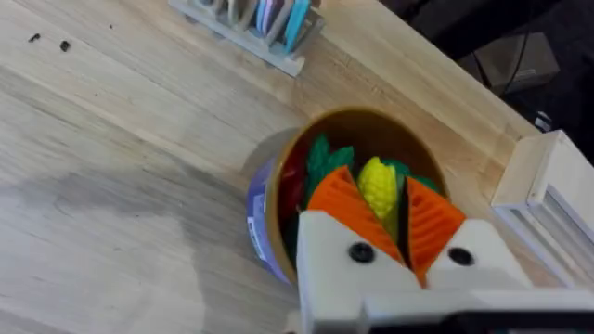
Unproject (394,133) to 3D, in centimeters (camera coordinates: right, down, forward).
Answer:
(7.3, -2.7, 24.7)

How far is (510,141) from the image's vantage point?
0.44 meters

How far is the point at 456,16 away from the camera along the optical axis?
1440 millimetres

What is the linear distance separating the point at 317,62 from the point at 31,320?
307mm

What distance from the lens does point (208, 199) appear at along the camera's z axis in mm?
274

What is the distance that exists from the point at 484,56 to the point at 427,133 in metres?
1.56

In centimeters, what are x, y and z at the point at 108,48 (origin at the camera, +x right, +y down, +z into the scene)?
(-14.5, -9.5, 26.4)

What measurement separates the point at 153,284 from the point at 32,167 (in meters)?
0.12

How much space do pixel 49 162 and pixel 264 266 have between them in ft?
0.57

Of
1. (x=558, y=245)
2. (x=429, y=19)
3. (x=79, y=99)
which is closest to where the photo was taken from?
(x=79, y=99)

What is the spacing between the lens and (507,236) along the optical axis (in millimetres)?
406

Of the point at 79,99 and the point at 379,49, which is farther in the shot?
the point at 379,49

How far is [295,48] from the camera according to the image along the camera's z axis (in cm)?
32.1

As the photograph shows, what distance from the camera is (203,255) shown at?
265 millimetres

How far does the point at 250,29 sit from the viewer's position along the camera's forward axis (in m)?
0.30

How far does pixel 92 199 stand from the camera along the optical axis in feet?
0.79

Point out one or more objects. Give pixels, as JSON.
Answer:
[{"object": "vegetable", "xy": [378, 186]}]

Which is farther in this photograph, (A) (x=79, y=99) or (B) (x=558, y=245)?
(B) (x=558, y=245)
